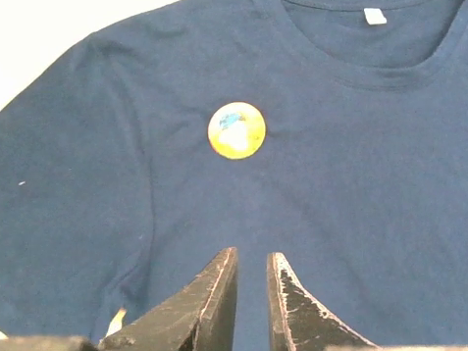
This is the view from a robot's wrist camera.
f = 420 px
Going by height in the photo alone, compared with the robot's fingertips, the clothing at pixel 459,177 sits higher.
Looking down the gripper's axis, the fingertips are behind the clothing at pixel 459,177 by 6.6 inches.
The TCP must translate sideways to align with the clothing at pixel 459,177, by 6.6 inches right.
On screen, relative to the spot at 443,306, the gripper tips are higher.
